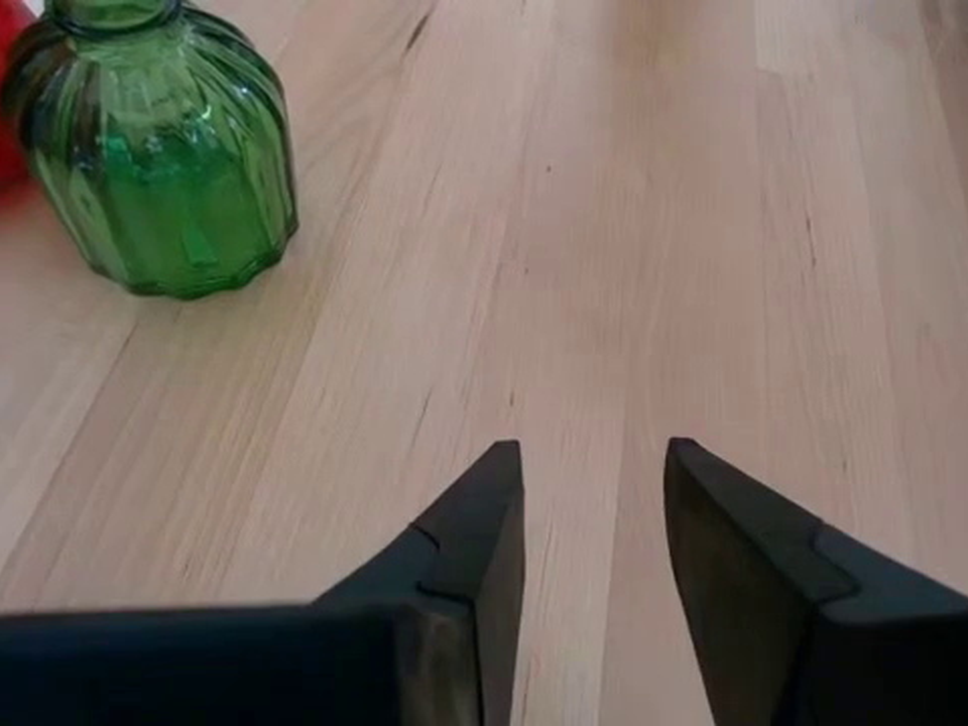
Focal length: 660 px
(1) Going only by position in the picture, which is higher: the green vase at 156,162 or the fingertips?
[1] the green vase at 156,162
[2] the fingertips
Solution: [1] the green vase at 156,162
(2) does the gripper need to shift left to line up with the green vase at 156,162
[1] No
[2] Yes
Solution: [2] Yes
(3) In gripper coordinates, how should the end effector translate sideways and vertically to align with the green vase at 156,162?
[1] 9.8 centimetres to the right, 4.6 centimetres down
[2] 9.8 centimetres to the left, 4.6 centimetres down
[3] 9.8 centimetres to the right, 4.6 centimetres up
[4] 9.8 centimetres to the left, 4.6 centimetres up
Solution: [4] 9.8 centimetres to the left, 4.6 centimetres up
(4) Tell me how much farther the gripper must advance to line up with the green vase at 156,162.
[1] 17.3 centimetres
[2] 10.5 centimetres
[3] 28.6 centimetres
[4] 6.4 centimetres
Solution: [4] 6.4 centimetres
